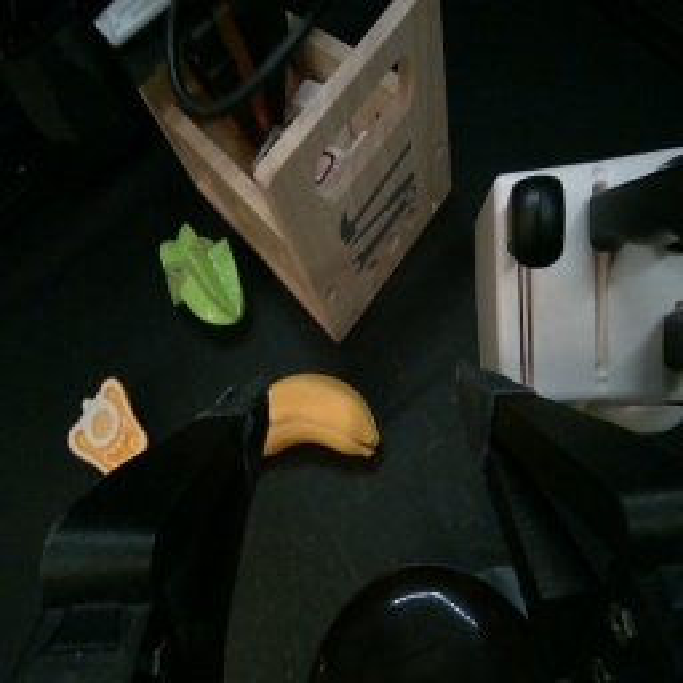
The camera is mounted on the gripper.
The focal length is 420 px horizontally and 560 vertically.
The estimated depth of the banana at (x=318, y=417) from the camera is 257 mm.
The point at (x=257, y=302) appears at a camera distance of 327 mm.
Depth-wise, of the point at (x=46, y=110) and the point at (x=620, y=444), the nearer is the point at (x=620, y=444).
The point at (x=265, y=364) is at a depth of 305 mm.
From the lens, the point at (x=25, y=529) is about 309 mm away.
